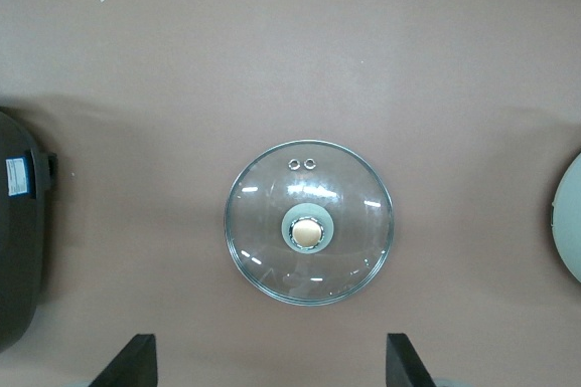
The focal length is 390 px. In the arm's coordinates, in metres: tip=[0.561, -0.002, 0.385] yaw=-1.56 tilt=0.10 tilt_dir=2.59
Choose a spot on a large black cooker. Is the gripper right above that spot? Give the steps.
Large black cooker: at (2, 241)
Going straight down, the gripper lands at: (303, 196)
Error right in the image ≈ -0.315 m
Error up in the image ≈ -0.023 m
Image right, in the arm's axes = (cos(yaw), sin(yaw)) = (cos(-1.56), sin(-1.56)) = (0.011, -1.000)
Image up, in the arm's axes = (-sin(yaw), cos(yaw)) = (1.000, 0.011)
Move = error right * image right + error up * image up = -0.315 * (0.011, -1.000) + (-0.023) * (1.000, 0.011) = (-0.026, 0.315) m
Goal = tip + move = (0.561, -0.002) + (-0.026, 0.315) = (0.535, 0.313) m
Distance to move = sqrt((-0.026)^2 + 0.315^2) = 0.316 m
Lined up (within 0.02 m)? 0.316 >= 0.02, so no
